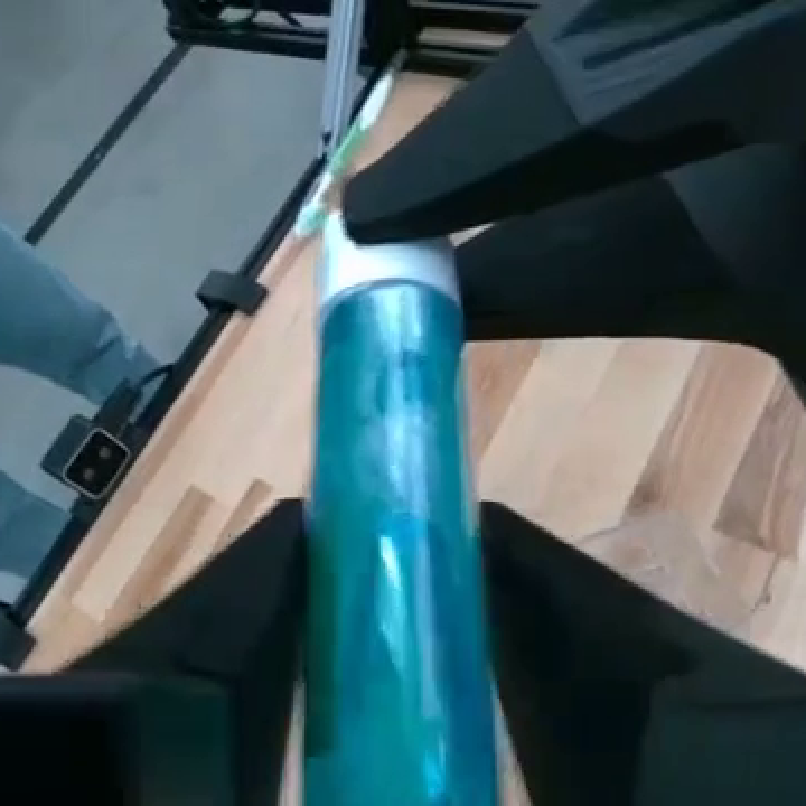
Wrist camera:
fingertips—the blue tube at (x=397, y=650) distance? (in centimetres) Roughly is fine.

4 centimetres

